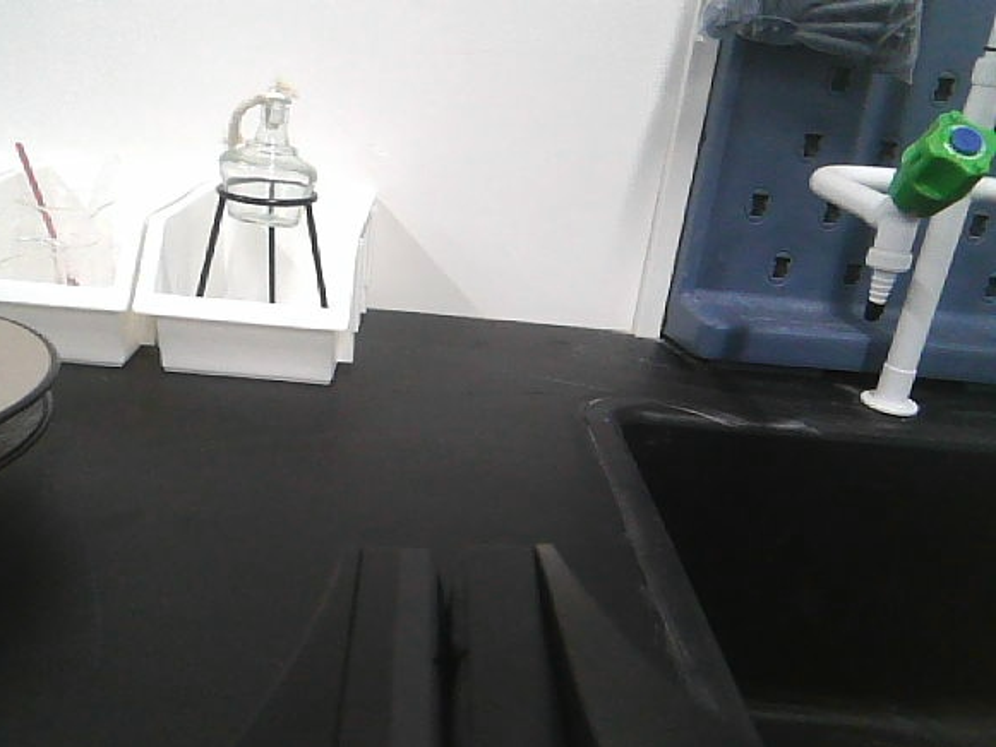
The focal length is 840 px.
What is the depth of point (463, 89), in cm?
77.5
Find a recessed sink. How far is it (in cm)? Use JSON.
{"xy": [808, 567], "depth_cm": 69.3}
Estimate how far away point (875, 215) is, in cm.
52.1
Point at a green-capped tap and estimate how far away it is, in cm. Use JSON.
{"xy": [928, 206], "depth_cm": 47.9}
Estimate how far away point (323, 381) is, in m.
0.655
